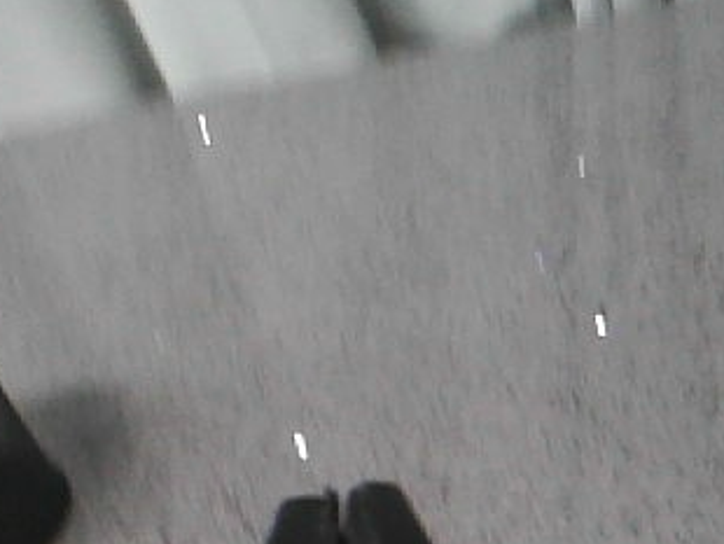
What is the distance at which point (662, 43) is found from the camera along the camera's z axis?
57.5cm

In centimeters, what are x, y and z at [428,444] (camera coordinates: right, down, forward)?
(2.3, 6.1, 40.4)

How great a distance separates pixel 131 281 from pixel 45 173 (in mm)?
140

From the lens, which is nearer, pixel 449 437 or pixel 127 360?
pixel 449 437

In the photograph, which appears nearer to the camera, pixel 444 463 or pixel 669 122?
pixel 444 463

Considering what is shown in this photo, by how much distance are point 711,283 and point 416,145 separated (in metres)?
0.181

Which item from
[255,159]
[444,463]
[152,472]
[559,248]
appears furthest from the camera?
[255,159]

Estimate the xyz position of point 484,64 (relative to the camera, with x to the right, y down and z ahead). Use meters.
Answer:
(0.065, -0.111, 0.609)

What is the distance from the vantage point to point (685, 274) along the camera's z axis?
0.438 metres

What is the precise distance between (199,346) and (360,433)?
98 millimetres

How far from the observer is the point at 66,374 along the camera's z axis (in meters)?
0.492

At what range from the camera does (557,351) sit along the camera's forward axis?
0.423 metres

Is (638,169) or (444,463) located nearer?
(444,463)

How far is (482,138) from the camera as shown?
1.812ft

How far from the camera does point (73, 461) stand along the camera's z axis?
44.6cm

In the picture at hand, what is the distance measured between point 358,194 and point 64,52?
0.255 m

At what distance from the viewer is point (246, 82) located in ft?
2.193

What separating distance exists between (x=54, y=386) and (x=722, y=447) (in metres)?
0.273

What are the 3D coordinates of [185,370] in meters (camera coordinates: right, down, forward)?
(-0.073, 0.041, 0.473)

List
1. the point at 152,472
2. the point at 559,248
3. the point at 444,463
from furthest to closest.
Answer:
1. the point at 559,248
2. the point at 152,472
3. the point at 444,463

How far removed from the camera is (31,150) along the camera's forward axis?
2.198 ft

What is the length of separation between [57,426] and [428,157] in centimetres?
21.4

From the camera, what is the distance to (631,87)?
0.552m
